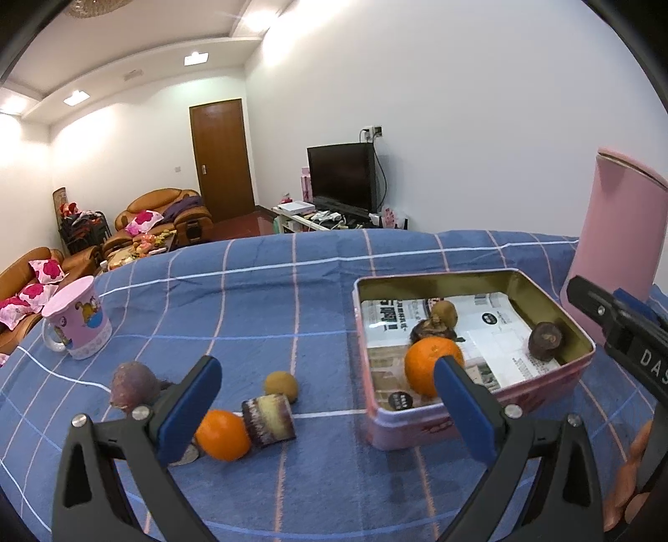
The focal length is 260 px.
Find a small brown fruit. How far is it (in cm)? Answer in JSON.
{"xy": [282, 385], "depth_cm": 17.6}
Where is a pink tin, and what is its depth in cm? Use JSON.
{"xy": [428, 426], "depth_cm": 12.3}
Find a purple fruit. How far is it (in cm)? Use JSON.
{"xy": [133, 383], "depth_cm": 14.6}
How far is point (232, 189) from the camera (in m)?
3.861
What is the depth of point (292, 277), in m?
0.288
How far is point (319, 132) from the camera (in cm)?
194.8
